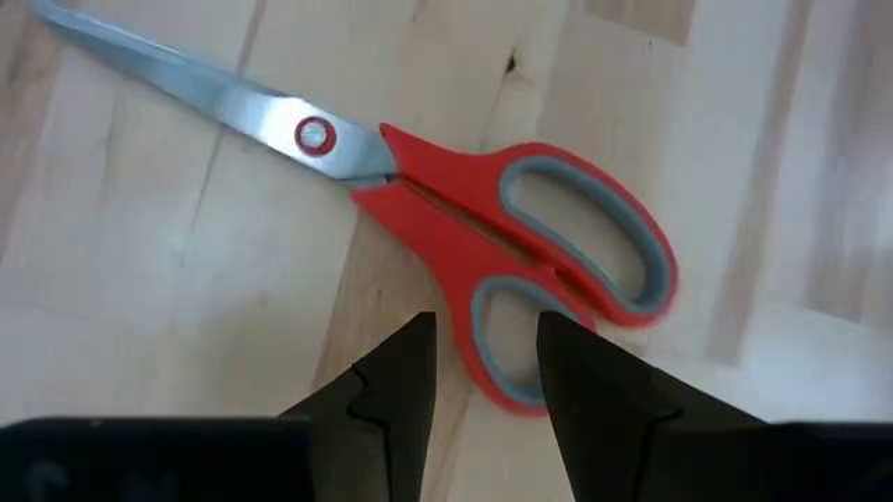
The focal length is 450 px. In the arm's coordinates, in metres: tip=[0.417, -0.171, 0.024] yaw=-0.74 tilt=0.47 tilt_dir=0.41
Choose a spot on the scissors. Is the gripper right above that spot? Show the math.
Scissors: at (462, 223)
Where the gripper would land: (469, 327)
Offset right in the image ~ -0.003 m
Offset up in the image ~ 0.030 m
Image right, in the arm's axes = (cos(yaw), sin(yaw)) = (cos(-0.74), sin(-0.74)) = (0.738, -0.674)
Image up, in the arm's axes = (-sin(yaw), cos(yaw)) = (0.674, 0.738)
Move = offset right * image right + offset up * image up = -0.003 * (0.738, -0.674) + 0.030 * (0.674, 0.738) = (0.018, 0.024) m
Target = tip + move = (0.417, -0.171) + (0.018, 0.024) = (0.435, -0.147) m
Distance to move = sqrt(0.018**2 + 0.024**2) = 0.030 m
Lined up (within 0.02 m)? 0.030 >= 0.02, so no
